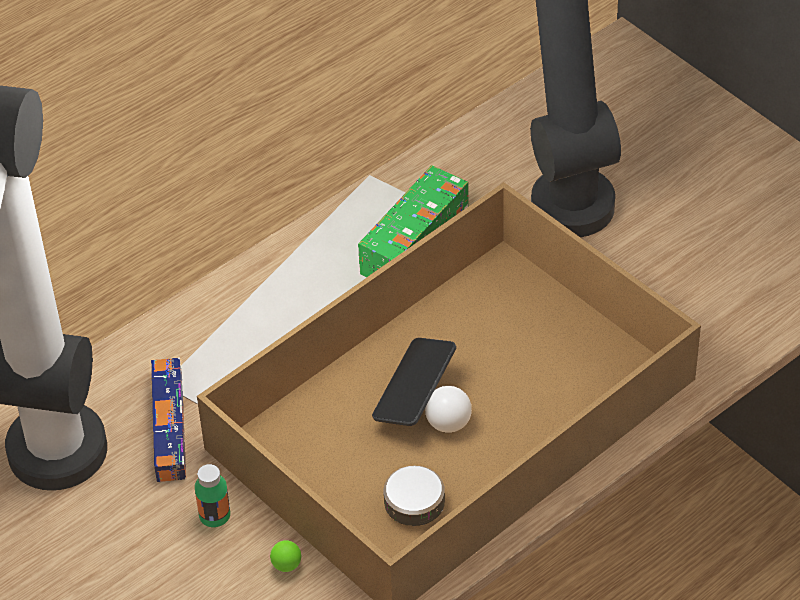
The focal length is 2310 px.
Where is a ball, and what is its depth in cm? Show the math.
Location: (285, 556)
Edges: (285, 540), (285, 571)
Apparent span = 571 - 540 = 31 px
True span ≈ 4.2 cm
Depth = focal length * true span / apparent span = 2310 * 4.2 / 31 = 313.0 cm
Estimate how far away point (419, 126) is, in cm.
492.8
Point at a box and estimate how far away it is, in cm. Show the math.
Location: (168, 420)
Edges: (153, 420), (183, 419)
Apparent span = sqrt((183 - 153)^2 + (420 - 419)^2) = 30 px
True span ≈ 4.3 cm
Depth = focal length * true span / apparent span = 2310 * 4.3 / 30 = 331.1 cm
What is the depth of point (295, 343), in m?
3.31
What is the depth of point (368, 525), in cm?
320.7
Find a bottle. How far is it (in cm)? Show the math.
Location: (212, 497)
Edges: (196, 498), (227, 493)
Apparent span = sqrt((227 - 196)^2 + (498 - 493)^2) = 31 px
True span ≈ 4.4 cm
Depth = focal length * true span / apparent span = 2310 * 4.4 / 31 = 327.9 cm
